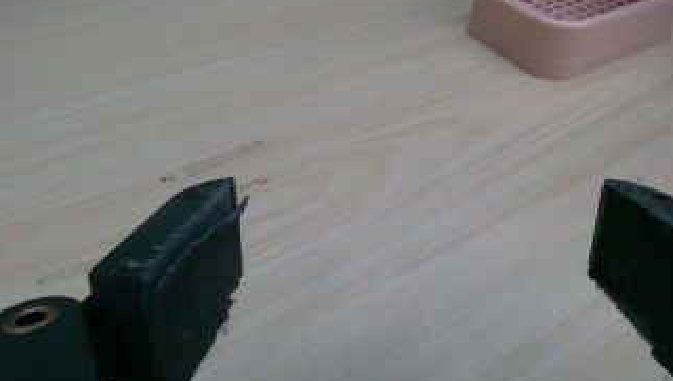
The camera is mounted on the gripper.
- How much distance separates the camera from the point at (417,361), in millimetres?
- approx. 154 mm
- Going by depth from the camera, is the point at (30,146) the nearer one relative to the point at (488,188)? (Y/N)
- N
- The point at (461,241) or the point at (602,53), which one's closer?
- the point at (461,241)
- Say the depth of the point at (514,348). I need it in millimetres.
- approx. 154 mm
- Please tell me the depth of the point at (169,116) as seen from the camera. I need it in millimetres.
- approx. 258 mm
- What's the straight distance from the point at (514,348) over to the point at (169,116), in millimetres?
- approx. 207 mm
